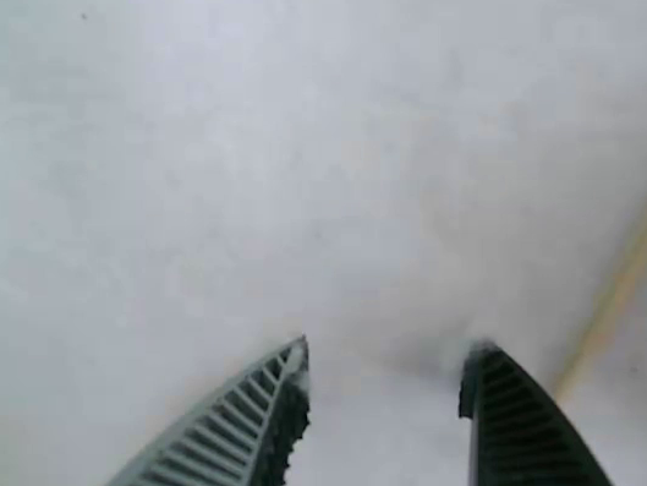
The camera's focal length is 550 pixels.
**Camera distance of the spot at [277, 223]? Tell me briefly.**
Relative to the camera, the spot at [277, 223] sits at a depth of 12.6 centimeters.

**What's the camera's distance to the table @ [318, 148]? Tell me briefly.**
From the lens, the table @ [318, 148] is about 12.2 centimeters away.

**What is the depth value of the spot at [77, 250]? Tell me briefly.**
The spot at [77, 250] appears at a camera distance of 13.3 centimeters.

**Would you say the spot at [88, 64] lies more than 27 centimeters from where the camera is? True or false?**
False

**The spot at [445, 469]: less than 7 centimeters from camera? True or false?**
False

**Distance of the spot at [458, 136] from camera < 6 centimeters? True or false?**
False

